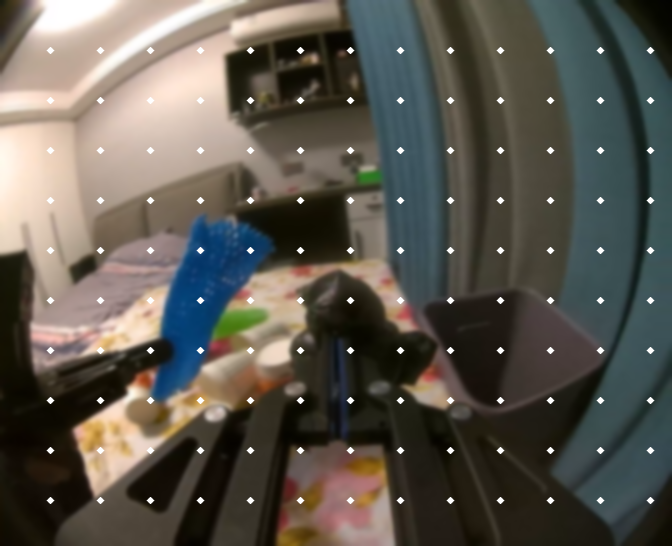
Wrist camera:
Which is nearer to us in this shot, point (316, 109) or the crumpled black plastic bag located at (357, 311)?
The crumpled black plastic bag located at (357, 311) is the nearer one.

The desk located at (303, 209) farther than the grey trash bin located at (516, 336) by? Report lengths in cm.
Roughly 122.6 cm farther from the camera.

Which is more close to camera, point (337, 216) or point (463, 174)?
Point (463, 174) is closer.

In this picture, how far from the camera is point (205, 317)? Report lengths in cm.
It's roughly 19.8 cm from the lens.

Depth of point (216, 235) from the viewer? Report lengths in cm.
Depth: 18.3 cm.

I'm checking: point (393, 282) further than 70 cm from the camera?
no

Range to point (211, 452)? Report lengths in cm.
Roughly 5.0 cm.

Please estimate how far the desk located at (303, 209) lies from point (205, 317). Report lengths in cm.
Just about 148.7 cm.

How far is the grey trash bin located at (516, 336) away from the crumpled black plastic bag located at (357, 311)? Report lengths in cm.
It comes to 43.2 cm.

